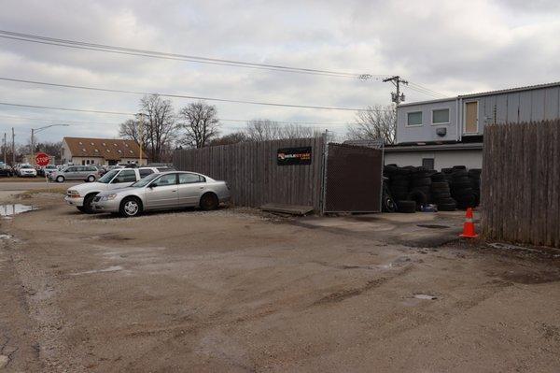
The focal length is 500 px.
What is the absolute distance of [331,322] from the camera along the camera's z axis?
5.18 m

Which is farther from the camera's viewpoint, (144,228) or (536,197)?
(144,228)

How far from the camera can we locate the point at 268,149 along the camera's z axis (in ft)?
56.6

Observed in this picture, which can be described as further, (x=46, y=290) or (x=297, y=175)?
(x=297, y=175)

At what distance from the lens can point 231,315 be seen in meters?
5.48

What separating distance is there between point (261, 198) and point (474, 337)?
13.0 m

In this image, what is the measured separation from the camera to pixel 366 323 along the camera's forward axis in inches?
203

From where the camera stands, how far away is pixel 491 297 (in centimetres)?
608

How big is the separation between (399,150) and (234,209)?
14.6m

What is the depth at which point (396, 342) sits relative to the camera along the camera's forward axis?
182 inches

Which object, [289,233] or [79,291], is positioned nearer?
[79,291]

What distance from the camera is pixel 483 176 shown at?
1031 centimetres

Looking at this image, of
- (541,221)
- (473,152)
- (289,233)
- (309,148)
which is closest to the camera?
(541,221)

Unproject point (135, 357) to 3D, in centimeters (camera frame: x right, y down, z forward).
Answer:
(-125, 148, 432)

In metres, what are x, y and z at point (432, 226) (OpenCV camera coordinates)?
(3.85, 1.01, 12.60)

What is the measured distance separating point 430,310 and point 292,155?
35.7 ft

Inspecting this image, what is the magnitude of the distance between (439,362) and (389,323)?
0.99 m

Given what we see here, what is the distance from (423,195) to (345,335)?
13.1m

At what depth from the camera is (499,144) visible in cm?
1004

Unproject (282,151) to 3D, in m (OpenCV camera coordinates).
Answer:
(0.08, -1.14, 16.53)

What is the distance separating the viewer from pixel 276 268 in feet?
25.5

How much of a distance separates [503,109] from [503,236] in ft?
65.3

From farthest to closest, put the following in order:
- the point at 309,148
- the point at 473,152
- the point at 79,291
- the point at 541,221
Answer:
the point at 473,152, the point at 309,148, the point at 541,221, the point at 79,291
